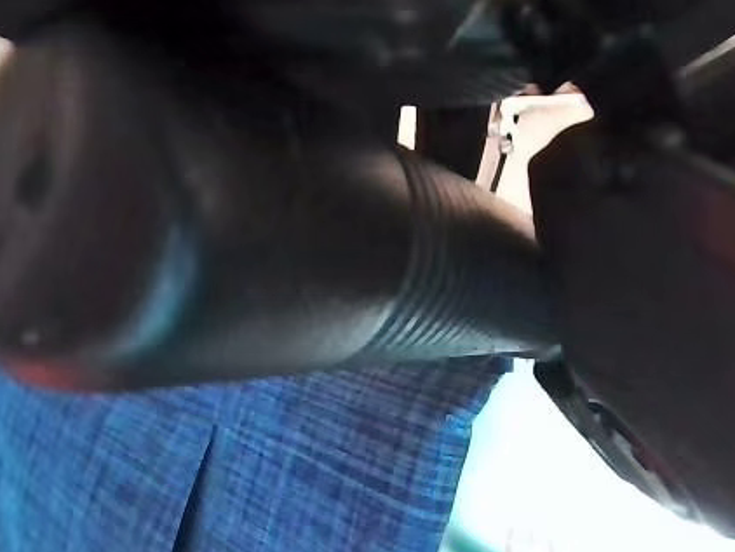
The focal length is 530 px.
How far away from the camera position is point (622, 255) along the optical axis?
0.070 m

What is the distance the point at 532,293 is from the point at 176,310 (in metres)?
0.054

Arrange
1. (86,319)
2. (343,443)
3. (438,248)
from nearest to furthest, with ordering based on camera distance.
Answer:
1. (86,319)
2. (438,248)
3. (343,443)

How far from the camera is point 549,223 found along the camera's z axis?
3.01 inches

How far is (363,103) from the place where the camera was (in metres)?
0.066

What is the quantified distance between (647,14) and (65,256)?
0.063 metres

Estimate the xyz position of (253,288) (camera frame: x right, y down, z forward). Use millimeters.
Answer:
(-10, 1, 46)

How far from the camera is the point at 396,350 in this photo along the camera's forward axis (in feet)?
0.225

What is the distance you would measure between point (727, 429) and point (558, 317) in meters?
0.024

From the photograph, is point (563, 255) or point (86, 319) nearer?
point (86, 319)

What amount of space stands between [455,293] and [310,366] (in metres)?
0.021

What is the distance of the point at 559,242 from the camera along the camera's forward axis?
76 millimetres

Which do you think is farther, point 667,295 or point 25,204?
point 667,295

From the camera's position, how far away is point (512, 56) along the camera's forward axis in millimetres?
64

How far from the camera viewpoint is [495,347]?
0.276 feet

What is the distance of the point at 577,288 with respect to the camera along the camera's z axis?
0.076 meters

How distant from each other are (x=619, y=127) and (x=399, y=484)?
5.9cm

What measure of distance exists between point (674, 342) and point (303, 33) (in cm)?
5.8

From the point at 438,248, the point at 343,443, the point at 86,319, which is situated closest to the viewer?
the point at 86,319

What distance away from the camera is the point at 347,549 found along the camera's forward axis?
0.090 metres

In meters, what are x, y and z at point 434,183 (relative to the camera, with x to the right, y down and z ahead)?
(0.008, -0.011, 0.065)

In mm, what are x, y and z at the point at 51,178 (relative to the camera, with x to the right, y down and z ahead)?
(-25, -8, 40)

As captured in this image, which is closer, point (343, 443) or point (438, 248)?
point (438, 248)
